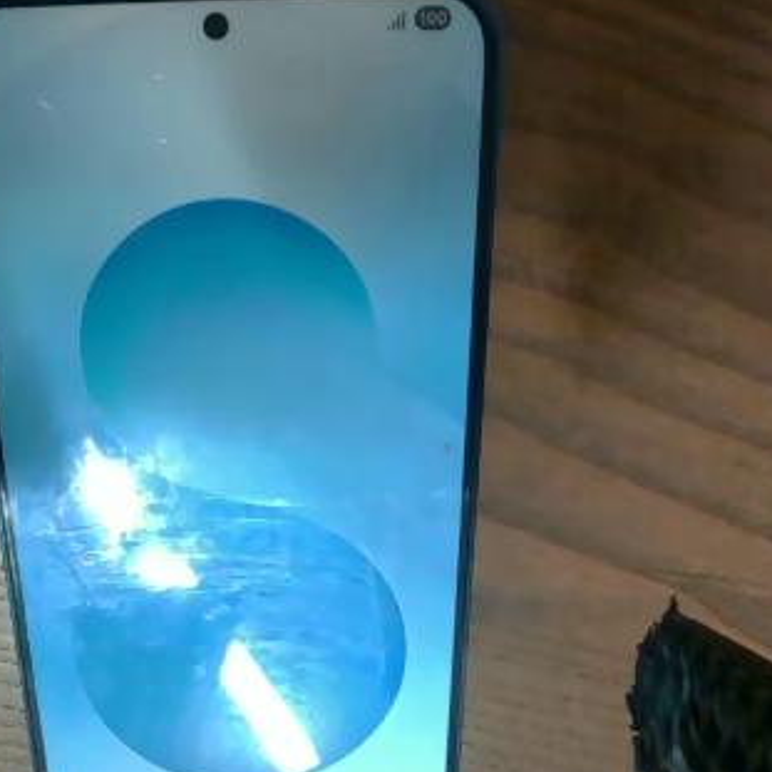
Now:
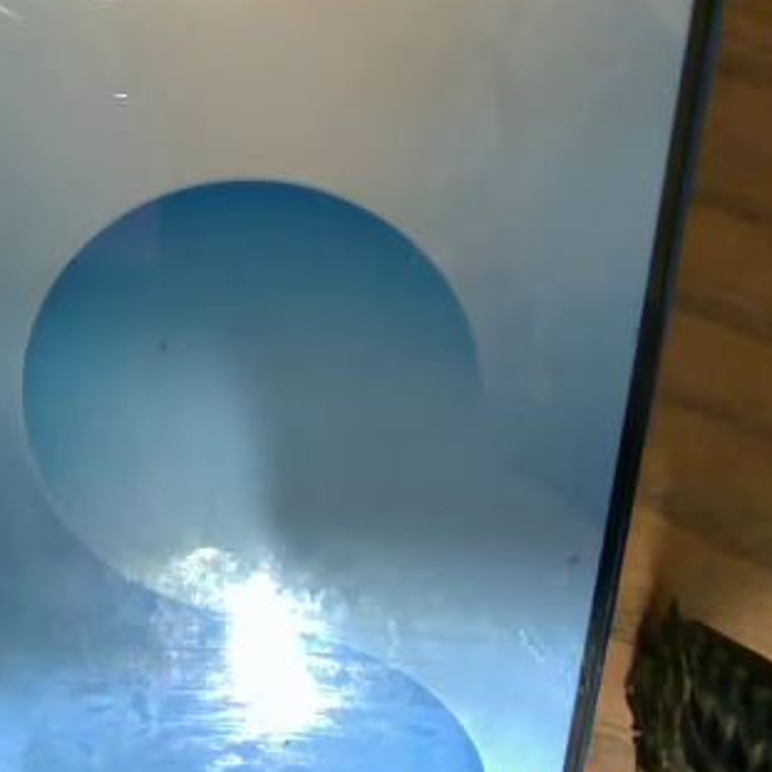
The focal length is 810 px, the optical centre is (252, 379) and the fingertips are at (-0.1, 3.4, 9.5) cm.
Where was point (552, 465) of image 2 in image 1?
[425, 382]
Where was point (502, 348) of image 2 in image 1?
[388, 304]
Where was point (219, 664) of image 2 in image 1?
[212, 533]
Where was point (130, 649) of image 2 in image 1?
[150, 523]
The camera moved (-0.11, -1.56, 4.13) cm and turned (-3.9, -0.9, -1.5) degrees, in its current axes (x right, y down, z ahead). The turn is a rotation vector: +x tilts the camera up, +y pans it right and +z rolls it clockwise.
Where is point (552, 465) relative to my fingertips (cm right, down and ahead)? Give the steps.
In image 1: (425, 382)
Lens distortion: small
With the camera's turn undone = (425, 382) rotated by (3.9, 0.9, 1.5) degrees = (439, 331)
Shift in y = 331 - 465 = -134 px
Pixels from centre = 331 - 379 = -48 px
Depth = (focal length × move down - pixels from centre × move ahead) / shift = (810 × (-1.56) - (-48) × 4.13) / (-134) = (-1263.6 - (-198.24)) / (-134) = -1065.36 / (-134) = 8.0 cm
Right of the camera = (x - centre x) × depth / focal length = (552 - 252) × 8.0 / 810 = 3.0 cm
Down from the camera = (y - centre y) × depth / focal length = (465 - 379) × 8.0 / 810 = 0.8 cm
From the fingertips = (right, down, depth) - fingertips = (3.0, 0.8, 8.0) - (-0.1, 3.4, 9.5) = (3.1, -2.6, -1.5) cm
Between the fingers? no
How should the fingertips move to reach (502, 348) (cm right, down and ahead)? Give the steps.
In image 1: (388, 304)
Lens distortion: small
With the camera's turn undone = (388, 304) rotated by (3.9, 0.9, 1.5) degrees = (405, 251)
Shift in x = 405 - 502 = -97 px
Pixels from centre = 405 - 252 = 153 px
Depth = (focal length × move right - pixels from centre × move ahead) / shift = (810 × (-0.11) - 153 × 4.13) / (-97) = (-89.1 - 631.89) / (-97) = -720.99 / (-97) = 7.4 cm
Right of the camera = (x - centre x) × depth / focal length = (502 - 252) × 7.4 / 810 = 2.3 cm
Down from the camera = (y - centre y) × depth / focal length = (348 - 379) × 7.4 / 810 = -0.3 cm
From the fingertips = (right, down, depth) - fingertips = (2.3, -0.3, 7.4) - (-0.1, 3.4, 9.5) = (2.4, -3.7, -2.1) cm
Between the fingers? no
